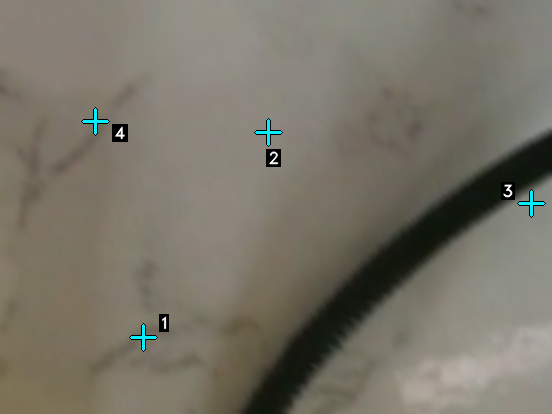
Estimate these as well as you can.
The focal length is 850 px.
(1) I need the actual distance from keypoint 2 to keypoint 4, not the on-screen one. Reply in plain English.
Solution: The Euclidean distance from keypoint 2 to keypoint 4 measures 1.8 centimetres.
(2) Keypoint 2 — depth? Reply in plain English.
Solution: Keypoint 2 is at a depth of 8.8 centimetres.
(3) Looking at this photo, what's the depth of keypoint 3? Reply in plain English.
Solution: The range from the camera to keypoint 3 is 9.6 centimetres.
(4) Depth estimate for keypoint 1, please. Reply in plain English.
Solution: The camera depth at keypoint 1 is 8.7 centimetres.
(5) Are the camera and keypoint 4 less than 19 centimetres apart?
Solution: Yes.
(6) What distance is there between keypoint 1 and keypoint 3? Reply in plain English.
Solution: The estimated distance from keypoint 3 to keypoint 1 is 4.5 centimetres.
